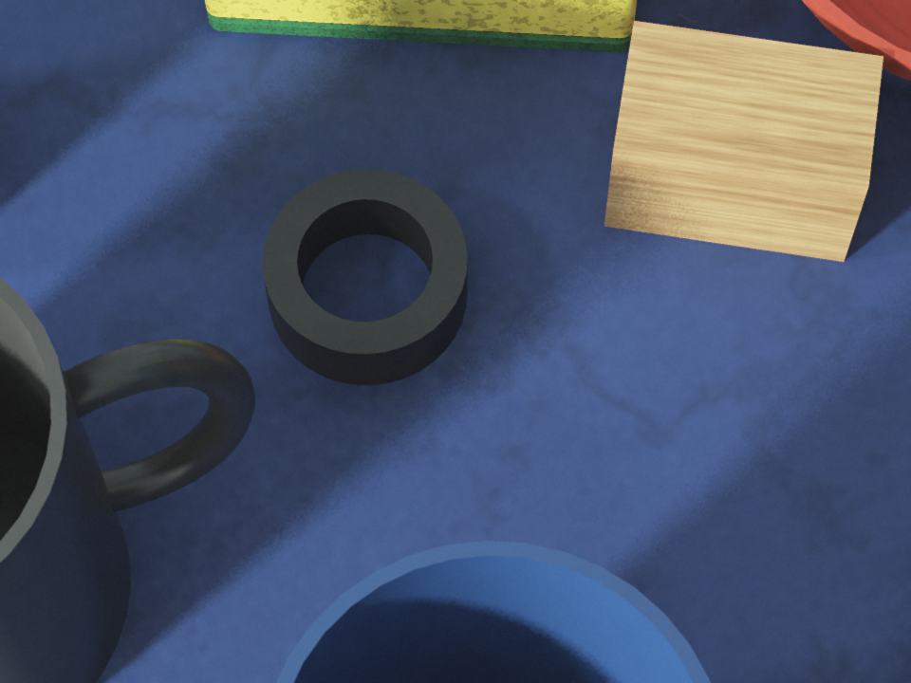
What's the as-the-crow-flies distance from the surface at column 3, row 669 to the block located at column 743, row 140? Measure in cm. Just the number.
Answer:
20.6
What's the as-the-crow-flies distance from the mug located at column 79, row 501 to the surface at column 537, row 44? Measure in cm. Just the number.
Answer:
19.2
What's the as-the-crow-flies distance from the surface at column 250, row 285 to the surface at column 855, row 54? Measure in cm. Just the number.
Answer:
15.5
What's the as-the-crow-flies distance from the surface at column 102, row 531 to the surface at column 659, row 682? Measure in cm. Just the number.
Answer:
12.7
